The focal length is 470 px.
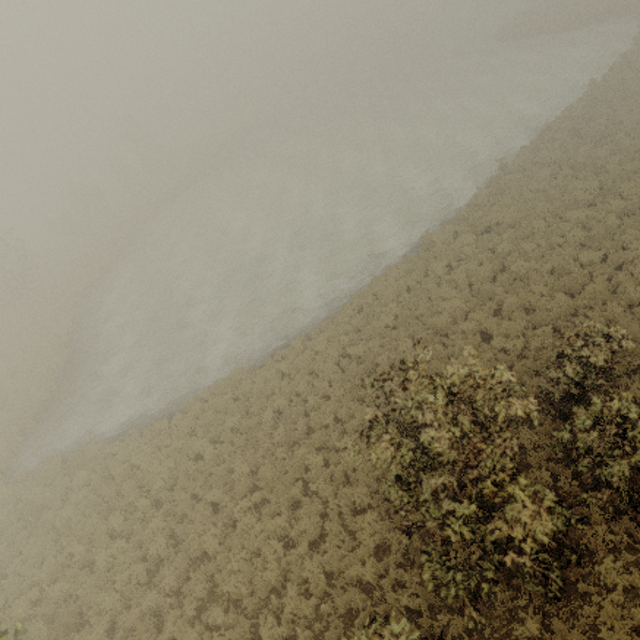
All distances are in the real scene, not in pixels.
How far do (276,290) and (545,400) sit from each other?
16038 mm

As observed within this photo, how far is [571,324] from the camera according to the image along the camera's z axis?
13932 mm

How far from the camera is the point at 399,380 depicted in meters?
15.5

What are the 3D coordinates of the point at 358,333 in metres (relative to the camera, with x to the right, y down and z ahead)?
(1.53, 0.44, 18.30)

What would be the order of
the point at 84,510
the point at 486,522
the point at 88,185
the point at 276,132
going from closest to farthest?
the point at 486,522 < the point at 84,510 < the point at 88,185 < the point at 276,132

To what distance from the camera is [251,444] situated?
52.2ft

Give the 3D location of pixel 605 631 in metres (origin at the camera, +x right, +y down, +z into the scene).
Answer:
(5.18, 5.59, 8.63)

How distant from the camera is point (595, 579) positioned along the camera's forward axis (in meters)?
9.47

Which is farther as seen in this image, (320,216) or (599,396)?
(320,216)

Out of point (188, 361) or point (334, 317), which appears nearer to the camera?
point (334, 317)

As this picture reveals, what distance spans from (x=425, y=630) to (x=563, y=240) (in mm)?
13913

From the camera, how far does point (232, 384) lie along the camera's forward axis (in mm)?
19334

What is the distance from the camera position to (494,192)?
22267 mm

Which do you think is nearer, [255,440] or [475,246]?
[255,440]

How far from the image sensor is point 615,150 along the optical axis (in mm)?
20737

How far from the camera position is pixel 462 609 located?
10170 millimetres

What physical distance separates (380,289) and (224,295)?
1076 centimetres

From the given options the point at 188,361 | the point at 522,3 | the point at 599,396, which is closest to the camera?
the point at 599,396

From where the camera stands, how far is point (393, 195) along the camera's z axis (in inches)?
1133

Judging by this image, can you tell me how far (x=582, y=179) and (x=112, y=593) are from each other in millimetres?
23108
